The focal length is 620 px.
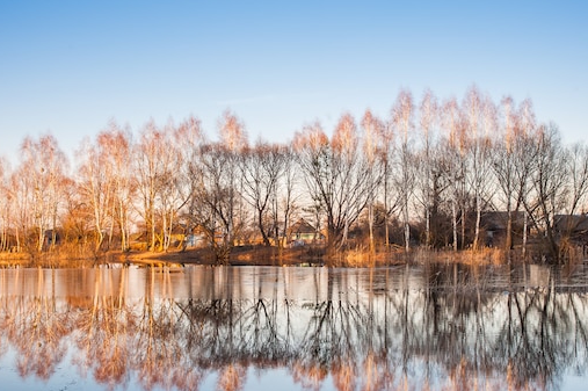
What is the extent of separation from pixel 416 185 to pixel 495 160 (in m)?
5.08

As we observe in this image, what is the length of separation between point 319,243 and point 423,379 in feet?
110

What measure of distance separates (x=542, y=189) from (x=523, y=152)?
9.14 feet

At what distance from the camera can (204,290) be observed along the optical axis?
1730cm

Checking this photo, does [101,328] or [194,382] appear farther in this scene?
[101,328]

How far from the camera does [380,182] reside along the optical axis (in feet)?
133

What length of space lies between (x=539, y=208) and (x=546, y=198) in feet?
3.03

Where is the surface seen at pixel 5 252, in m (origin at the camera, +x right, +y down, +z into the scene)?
(-19.99, 3.94, 43.58)

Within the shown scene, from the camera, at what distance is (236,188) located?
1707 inches

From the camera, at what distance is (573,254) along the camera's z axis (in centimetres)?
2951

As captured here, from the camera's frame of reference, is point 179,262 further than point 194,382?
Yes

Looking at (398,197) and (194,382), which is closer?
(194,382)

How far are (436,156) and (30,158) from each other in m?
27.8

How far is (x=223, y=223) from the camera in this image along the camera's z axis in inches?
1659

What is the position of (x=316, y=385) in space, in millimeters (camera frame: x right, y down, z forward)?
(246, 2119, 6886)

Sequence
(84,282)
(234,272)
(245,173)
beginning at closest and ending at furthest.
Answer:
1. (84,282)
2. (234,272)
3. (245,173)

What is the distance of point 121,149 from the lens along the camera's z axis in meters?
42.9

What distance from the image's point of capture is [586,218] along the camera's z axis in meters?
43.9

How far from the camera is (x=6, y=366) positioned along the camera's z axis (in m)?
7.93

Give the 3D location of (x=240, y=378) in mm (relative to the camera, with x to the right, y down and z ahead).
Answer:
(-621, 2136, 7229)

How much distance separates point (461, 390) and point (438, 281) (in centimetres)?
1298

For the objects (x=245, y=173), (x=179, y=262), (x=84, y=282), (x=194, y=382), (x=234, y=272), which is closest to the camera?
(x=194, y=382)

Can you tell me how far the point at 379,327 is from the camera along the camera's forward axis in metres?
10.6
